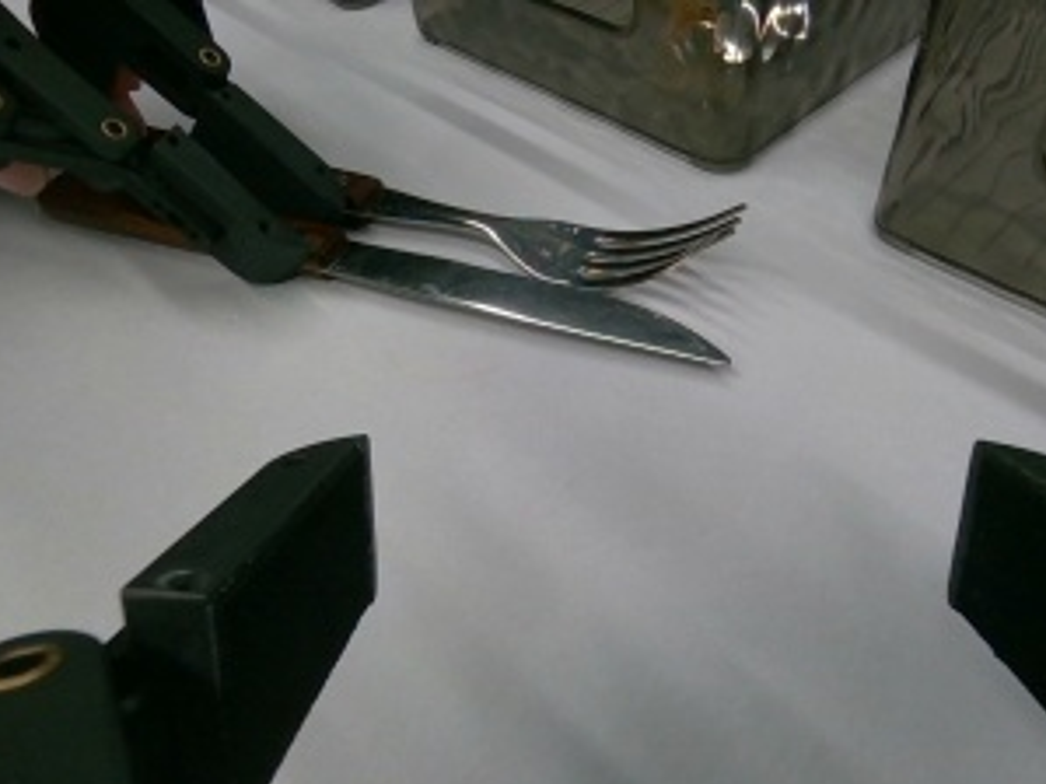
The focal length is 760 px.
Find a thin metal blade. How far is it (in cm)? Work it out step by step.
Pixel: (568, 309)
Edges: (341, 258), (703, 340)
Size in the image = sqrt((703 - 341)^2 + (340 - 258)^2) = 371 px
True size ≈ 9.8 cm
Distance from the camera = focal length * true size / size in the image = 760 * 9.8 / 371 = 20.1 cm
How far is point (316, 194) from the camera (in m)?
0.201
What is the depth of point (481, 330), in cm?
18.7
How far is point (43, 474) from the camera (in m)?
0.168
